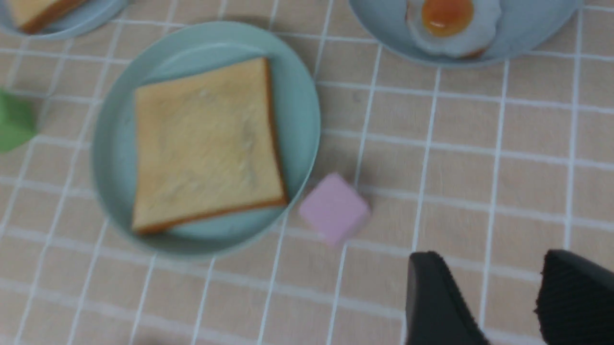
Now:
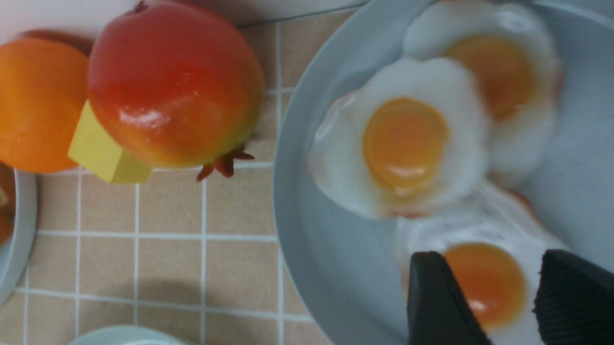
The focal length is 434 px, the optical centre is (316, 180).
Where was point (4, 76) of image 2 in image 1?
out of view
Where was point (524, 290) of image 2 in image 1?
[477, 11]
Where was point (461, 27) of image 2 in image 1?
out of view
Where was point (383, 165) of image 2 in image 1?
out of view
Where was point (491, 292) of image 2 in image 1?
[460, 11]
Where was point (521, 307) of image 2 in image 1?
[474, 20]
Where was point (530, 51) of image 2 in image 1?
out of view
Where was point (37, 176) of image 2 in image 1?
out of view
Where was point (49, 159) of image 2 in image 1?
out of view
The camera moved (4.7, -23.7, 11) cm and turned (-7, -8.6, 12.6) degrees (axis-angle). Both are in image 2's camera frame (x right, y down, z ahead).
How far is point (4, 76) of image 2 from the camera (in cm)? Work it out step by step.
Same point in image 1: out of view, so can't triangulate
Estimated depth ≈ 23.2 cm
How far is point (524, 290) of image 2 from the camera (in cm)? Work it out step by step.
Same point in image 1: (477, 11)
Lens distortion: small
With the camera's turn undone = (477, 11) rotated by (7, 8.6, -12.6) degrees = (515, -111)
Shift in y = -111 - 290 = -401 px
Pixels from centre = -111 - 180 = -291 px
Depth = (focal length · move down - pixels from centre · move ahead) / shift = (434 · (-23.7) - (-291) · 11) / (-401) = (-10285.8 - (-3201)) / (-401) = -7084.8 / (-401) = 17.7 cm
